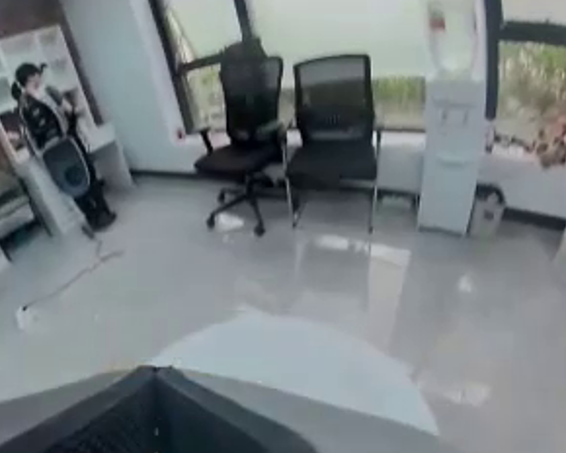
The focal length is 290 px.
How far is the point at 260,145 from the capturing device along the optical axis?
206.4 cm

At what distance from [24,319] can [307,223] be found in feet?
6.429

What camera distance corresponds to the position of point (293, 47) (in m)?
2.194

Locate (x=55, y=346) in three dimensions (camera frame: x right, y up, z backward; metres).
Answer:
(-1.150, -0.679, -1.179)

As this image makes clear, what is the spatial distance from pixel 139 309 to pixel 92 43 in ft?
9.489

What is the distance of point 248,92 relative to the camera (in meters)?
1.971

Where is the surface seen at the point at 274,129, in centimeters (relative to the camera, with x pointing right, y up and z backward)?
(-3.2, 55.9, -172.7)

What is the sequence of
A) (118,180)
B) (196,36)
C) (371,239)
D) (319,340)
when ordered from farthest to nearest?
(118,180)
(196,36)
(371,239)
(319,340)

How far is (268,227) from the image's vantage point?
2.061 metres

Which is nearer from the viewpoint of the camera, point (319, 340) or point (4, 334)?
point (319, 340)

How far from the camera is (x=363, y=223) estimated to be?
6.618 ft

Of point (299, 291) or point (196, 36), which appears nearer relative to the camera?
point (299, 291)

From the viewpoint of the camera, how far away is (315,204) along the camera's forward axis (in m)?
2.270

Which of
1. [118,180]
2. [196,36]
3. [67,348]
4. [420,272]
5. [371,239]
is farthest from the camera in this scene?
[118,180]

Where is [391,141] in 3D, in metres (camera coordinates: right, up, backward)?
(0.737, 0.546, -2.042)

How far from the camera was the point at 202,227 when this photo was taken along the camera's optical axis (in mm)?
2120

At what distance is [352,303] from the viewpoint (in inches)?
58.33

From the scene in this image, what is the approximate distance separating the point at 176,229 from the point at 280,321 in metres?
1.747

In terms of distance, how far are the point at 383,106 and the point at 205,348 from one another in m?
2.232

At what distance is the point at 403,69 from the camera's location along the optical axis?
2035 millimetres

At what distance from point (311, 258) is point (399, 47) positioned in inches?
60.80

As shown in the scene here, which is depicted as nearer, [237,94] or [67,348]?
[67,348]

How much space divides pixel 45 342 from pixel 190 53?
2735 millimetres
